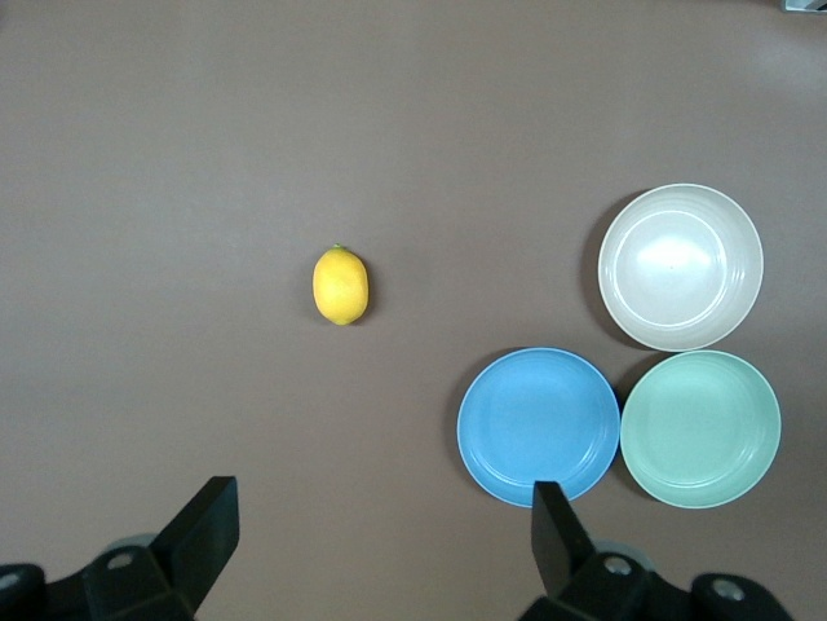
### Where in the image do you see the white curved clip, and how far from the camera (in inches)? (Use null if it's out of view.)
null

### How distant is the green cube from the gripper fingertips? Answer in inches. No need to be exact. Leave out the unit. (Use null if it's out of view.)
null

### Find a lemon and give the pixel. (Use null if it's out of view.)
(343, 286)

